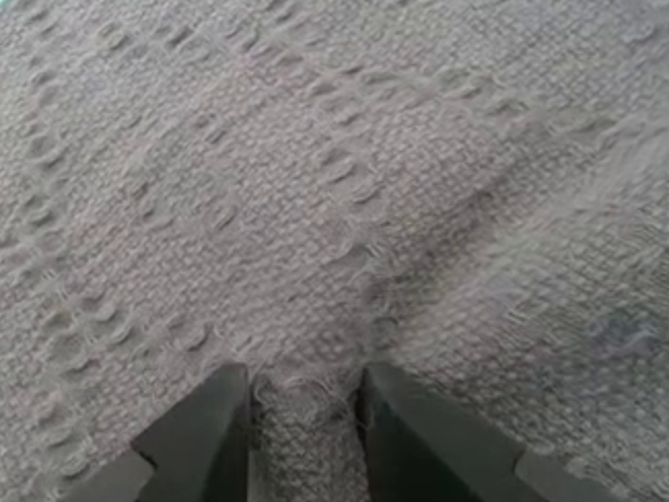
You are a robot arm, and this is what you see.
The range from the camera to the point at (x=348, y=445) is 101 mm.
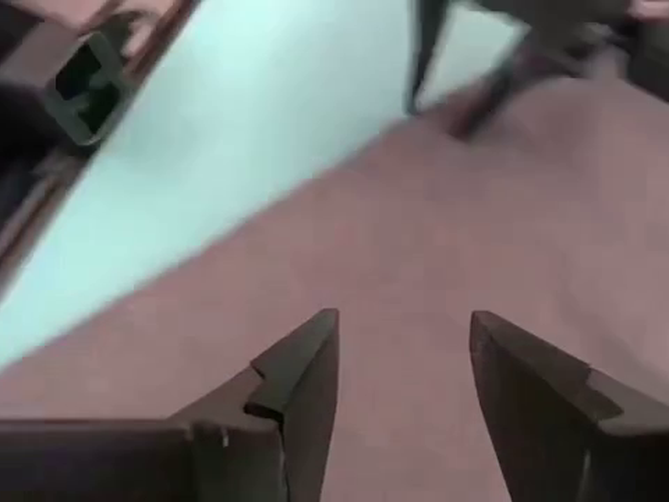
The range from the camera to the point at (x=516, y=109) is 283 mm.
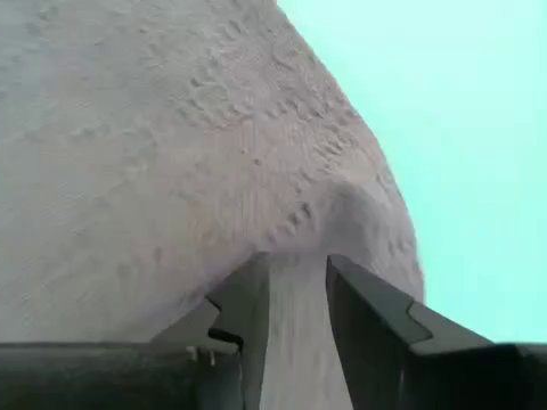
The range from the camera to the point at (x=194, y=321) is 65 mm.
